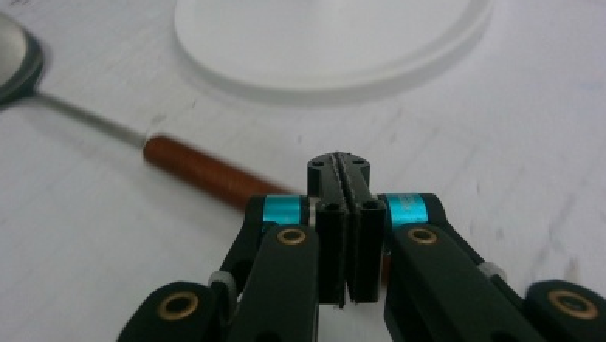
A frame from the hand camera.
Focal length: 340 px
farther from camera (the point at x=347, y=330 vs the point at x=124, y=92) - the point at x=124, y=92
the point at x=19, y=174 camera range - 179 mm
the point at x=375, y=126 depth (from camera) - 166 mm
